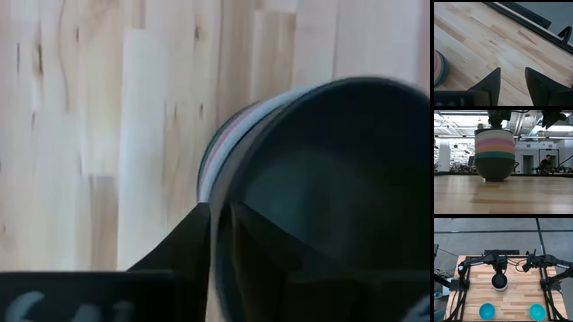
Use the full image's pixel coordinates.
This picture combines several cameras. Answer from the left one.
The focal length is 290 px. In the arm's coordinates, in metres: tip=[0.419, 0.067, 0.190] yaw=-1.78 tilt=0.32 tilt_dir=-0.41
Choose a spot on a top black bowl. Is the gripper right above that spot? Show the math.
Top black bowl: pixel (349, 179)
Spot straight below the gripper: (189, 176)
Gap right in the image ~ 0.095 m
Gap up in the image ~ 0.007 m
Image right, in the arm's axes = (cos(yaw), sin(yaw)) = (cos(-1.78), sin(-1.78)) = (-0.208, -0.978)
Image up, in the arm's axes = (-sin(yaw), cos(yaw)) = (0.978, -0.208)
Move = gap right * image right + gap up * image up = 0.095 * (-0.208, -0.978) + 0.007 * (0.978, -0.208) = (-0.013, -0.094) m
Target = tip + move = (0.419, 0.067) + (-0.013, -0.094) = (0.406, -0.027) m
Length of the move = sqrt((-0.013)**2 + (-0.094)**2) = 0.095 m
Lined up (within 0.02 m)? 0.095 >= 0.02, so no
